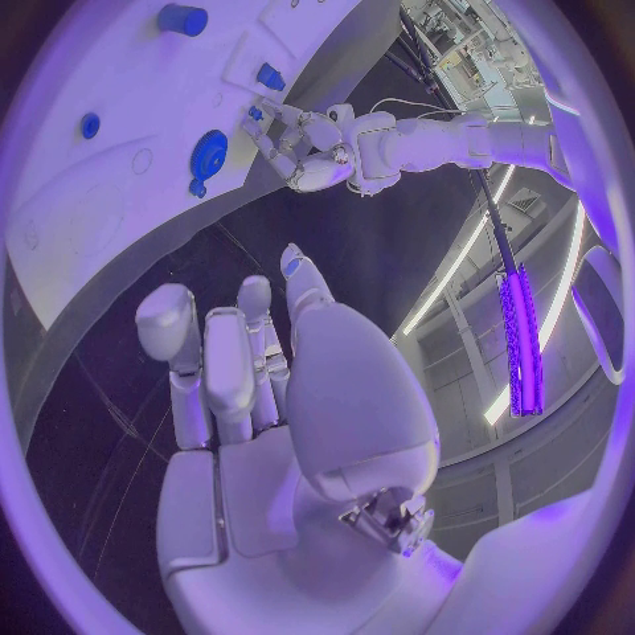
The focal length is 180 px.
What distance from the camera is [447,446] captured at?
1546 mm

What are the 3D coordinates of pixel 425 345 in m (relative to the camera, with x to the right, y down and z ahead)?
(1.867, 0.381, 2.566)

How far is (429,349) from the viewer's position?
2458 mm

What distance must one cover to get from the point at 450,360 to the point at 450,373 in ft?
0.545

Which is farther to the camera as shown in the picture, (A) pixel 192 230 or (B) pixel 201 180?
(A) pixel 192 230

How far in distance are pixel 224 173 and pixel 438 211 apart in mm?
1087

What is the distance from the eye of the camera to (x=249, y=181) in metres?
0.369

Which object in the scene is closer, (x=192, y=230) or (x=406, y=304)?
(x=192, y=230)

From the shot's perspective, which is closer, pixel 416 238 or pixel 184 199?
pixel 184 199

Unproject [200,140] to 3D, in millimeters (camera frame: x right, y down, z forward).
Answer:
(-138, -176, 156)

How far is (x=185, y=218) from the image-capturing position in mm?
241

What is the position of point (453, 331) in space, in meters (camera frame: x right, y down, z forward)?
(2.153, 0.176, 2.210)

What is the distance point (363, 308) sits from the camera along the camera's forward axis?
3.395 feet

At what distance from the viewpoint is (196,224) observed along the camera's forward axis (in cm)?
28.4

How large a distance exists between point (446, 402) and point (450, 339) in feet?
2.559

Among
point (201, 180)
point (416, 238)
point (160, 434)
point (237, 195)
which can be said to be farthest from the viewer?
point (416, 238)

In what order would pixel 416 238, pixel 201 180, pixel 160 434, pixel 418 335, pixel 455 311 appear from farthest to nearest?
pixel 418 335, pixel 455 311, pixel 416 238, pixel 160 434, pixel 201 180

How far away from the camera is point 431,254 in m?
0.932

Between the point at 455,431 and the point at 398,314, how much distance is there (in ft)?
5.527

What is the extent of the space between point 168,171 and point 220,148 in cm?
7.3

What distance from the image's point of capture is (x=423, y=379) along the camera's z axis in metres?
2.169

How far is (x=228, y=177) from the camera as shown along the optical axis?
0.279 metres

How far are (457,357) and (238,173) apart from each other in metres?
2.846
